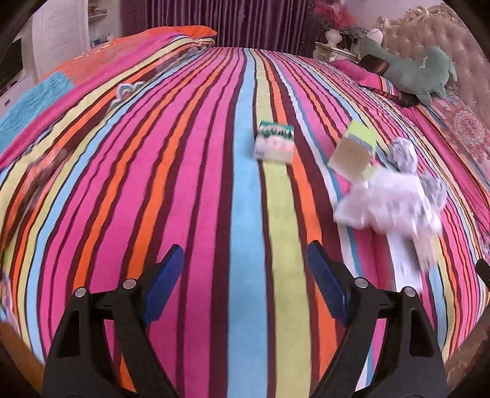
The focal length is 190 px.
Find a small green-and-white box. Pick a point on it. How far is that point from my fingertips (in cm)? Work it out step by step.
Where the fingertips would meet: pixel (243, 250), depth ≈ 13.1 cm
Small green-and-white box: pixel (274, 141), depth ≈ 24.1 cm
Ahead = object depth − fingertip depth = 24.1 − 13.1 = 11.0 cm
Right of the fingertips ≈ 4.0 cm
Down from the fingertips ≈ -11.3 cm
Total distance = √(ahead² + right² + down²) = √(11.0² + 4.0² + (-11.3)²) = 16.3 cm
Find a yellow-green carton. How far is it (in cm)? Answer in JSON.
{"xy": [355, 150], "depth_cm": 21.2}
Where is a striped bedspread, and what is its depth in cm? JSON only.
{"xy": [183, 183], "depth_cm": 21.5}
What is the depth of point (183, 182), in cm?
21.7
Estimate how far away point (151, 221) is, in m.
0.182
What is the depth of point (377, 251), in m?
0.171
